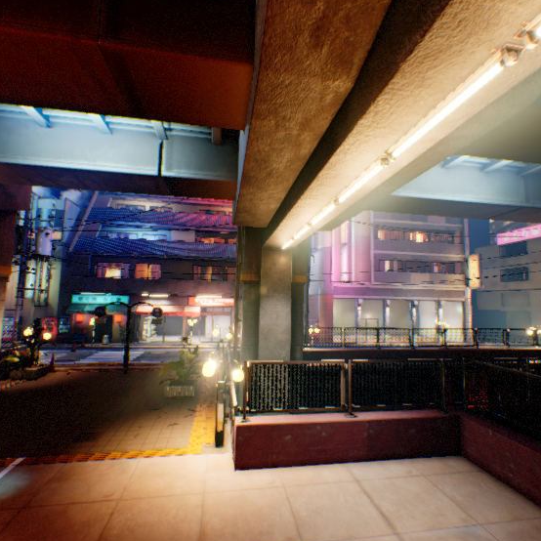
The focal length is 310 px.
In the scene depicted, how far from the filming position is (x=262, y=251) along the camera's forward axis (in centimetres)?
1519

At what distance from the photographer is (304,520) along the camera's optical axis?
16.9 ft

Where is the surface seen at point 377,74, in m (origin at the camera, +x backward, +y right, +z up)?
(-3.92, 1.35, 2.47)

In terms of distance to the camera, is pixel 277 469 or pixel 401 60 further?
pixel 277 469

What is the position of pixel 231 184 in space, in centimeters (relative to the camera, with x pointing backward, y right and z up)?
(-1100, -134, 304)

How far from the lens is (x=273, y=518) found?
205 inches

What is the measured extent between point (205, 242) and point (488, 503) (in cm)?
2823

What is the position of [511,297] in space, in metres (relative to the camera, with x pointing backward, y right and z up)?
(-37.59, 29.42, -3.27)

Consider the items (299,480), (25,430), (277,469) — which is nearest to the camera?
(299,480)

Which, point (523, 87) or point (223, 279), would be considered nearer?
point (523, 87)

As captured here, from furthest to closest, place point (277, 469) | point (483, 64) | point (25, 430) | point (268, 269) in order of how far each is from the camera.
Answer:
point (268, 269) → point (25, 430) → point (277, 469) → point (483, 64)

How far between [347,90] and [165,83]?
137 inches

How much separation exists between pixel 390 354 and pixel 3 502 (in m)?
17.8

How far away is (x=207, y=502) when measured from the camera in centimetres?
559

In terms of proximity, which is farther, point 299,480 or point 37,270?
point 37,270

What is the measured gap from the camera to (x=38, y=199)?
28.0 meters

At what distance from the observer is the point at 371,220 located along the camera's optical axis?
3043 cm

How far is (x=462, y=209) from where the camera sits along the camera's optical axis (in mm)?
13161

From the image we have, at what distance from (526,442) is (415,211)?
32.1 feet

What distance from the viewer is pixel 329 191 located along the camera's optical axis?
290 inches

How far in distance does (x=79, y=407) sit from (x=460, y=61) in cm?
1277

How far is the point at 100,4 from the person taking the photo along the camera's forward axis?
17.0ft

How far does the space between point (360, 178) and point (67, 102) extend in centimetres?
634
